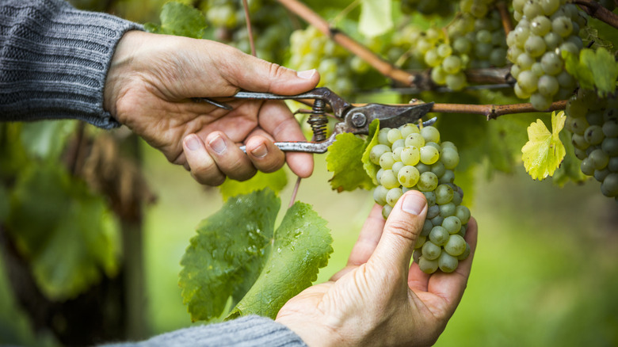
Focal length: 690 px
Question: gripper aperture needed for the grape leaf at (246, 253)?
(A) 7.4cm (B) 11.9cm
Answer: (B)

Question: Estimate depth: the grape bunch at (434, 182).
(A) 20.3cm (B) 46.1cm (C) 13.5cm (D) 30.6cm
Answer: (B)

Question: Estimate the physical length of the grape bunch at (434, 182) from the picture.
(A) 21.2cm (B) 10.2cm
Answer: (B)

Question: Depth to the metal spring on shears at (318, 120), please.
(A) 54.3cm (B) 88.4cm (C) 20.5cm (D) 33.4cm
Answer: (A)

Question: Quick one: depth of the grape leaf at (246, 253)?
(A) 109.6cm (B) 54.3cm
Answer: (B)

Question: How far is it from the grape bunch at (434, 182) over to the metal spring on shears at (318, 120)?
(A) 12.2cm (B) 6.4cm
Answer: (A)

